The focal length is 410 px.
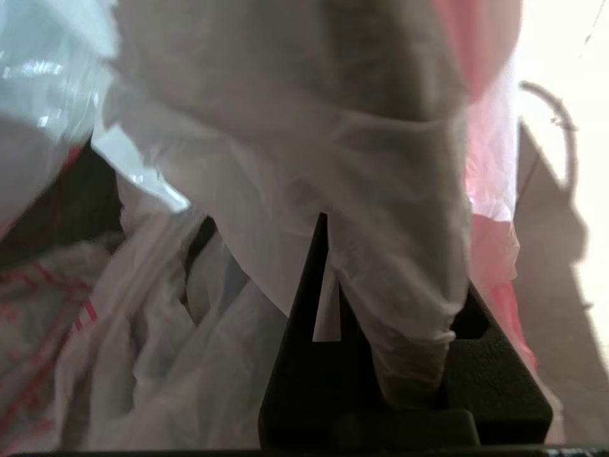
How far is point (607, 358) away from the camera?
0.390m

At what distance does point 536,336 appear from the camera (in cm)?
38.8

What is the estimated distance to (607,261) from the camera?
0.346 metres

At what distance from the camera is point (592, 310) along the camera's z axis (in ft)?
1.217

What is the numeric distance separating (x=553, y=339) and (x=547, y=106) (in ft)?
0.771

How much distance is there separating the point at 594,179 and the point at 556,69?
0.099 meters

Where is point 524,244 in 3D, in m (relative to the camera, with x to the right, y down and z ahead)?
(0.197, 0.014, 0.349)

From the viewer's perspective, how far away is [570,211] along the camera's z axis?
12.98 inches

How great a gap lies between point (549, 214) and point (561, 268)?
0.060m

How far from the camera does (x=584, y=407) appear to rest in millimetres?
405

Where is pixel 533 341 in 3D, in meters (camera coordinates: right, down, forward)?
(0.230, 0.114, 0.390)

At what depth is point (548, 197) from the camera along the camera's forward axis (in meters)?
0.327

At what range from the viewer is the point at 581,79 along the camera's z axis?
28.4cm

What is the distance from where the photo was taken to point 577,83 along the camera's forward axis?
285 mm

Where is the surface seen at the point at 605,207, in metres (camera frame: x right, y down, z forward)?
(0.256, -0.018, 0.325)
